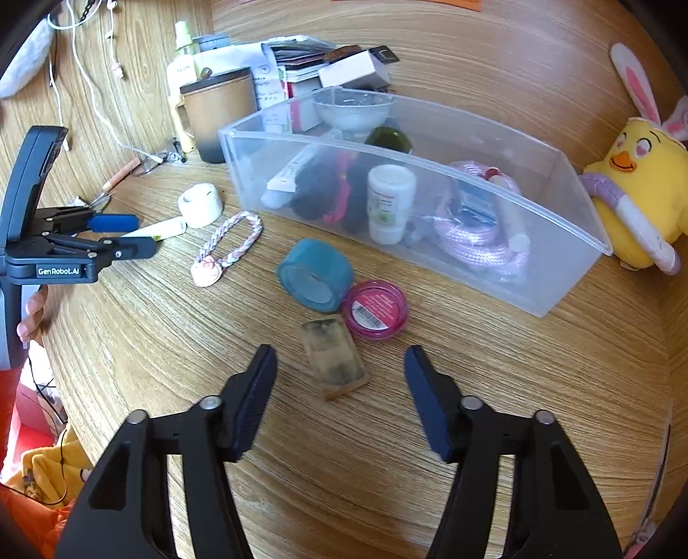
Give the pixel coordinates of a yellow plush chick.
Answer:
(637, 189)

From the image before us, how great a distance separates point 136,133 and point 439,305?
1.654 feet

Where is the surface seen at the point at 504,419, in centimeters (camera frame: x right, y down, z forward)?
(5.3, 4.3, 6.5)

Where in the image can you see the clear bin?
[430,241]

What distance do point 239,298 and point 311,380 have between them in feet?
0.230

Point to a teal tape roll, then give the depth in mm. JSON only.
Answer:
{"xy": [314, 275], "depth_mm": 127}

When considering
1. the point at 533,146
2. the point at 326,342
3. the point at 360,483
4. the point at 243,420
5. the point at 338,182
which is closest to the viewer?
the point at 243,420

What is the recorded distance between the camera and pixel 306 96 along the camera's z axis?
208mm

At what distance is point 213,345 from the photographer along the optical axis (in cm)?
13.9

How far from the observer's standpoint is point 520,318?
14.3cm

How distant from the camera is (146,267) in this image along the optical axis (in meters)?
0.180

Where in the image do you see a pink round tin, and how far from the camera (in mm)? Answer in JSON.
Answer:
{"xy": [376, 310], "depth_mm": 139}

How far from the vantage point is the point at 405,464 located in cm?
9.9

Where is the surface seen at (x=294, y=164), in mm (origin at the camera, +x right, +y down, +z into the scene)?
(-27, -76, 152)

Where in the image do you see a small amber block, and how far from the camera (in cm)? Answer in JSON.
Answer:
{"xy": [336, 366], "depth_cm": 12.0}

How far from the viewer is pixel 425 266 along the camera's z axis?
169mm

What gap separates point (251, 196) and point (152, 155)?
0.316m

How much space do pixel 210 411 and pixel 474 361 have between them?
12.9cm

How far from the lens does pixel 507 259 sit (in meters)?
0.127

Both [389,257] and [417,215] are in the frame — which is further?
[389,257]

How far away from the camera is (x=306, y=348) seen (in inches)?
4.95
